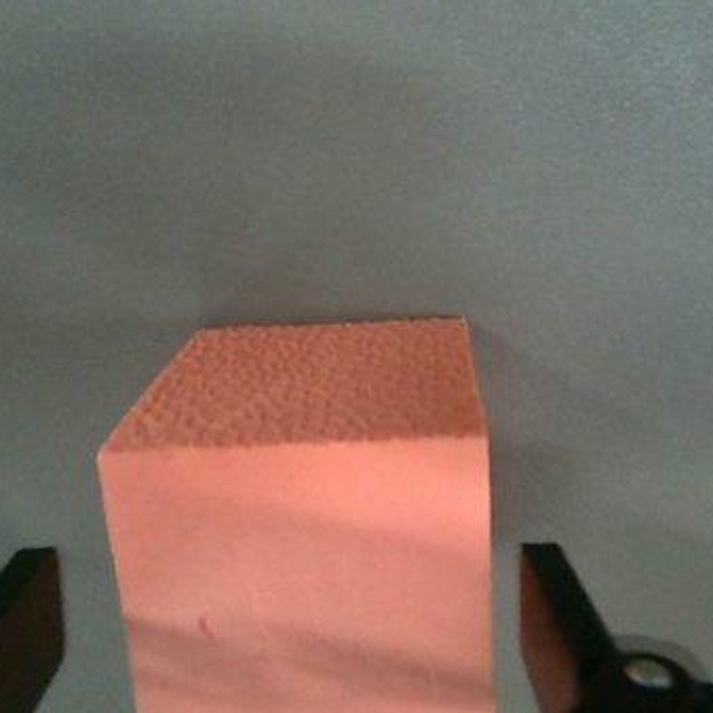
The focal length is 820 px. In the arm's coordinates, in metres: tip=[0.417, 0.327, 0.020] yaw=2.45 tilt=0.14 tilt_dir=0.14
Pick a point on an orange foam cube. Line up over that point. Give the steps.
Orange foam cube: at (298, 560)
Where the gripper would land: (291, 564)
Offset right in the picture: about 0.007 m
Offset up in the picture: about 0.026 m
Picture right, in the arm's axes = (cos(yaw), sin(yaw)) = (cos(2.45), sin(2.45)) = (-0.770, 0.638)
Picture up, in the arm's axes = (-sin(yaw), cos(yaw)) = (-0.638, -0.770)
Move = offset right * picture right + offset up * picture up = 0.007 * (-0.770, 0.638) + 0.026 * (-0.638, -0.770) = (-0.022, -0.016) m
Goal = tip + move = (0.417, 0.327) + (-0.022, -0.016) = (0.395, 0.311) m
Length of the move = sqrt((-0.022)^2 + (-0.016)^2) = 0.027 m
Lined up before the move (within 0.02 m)? 0.027 >= 0.02, so no
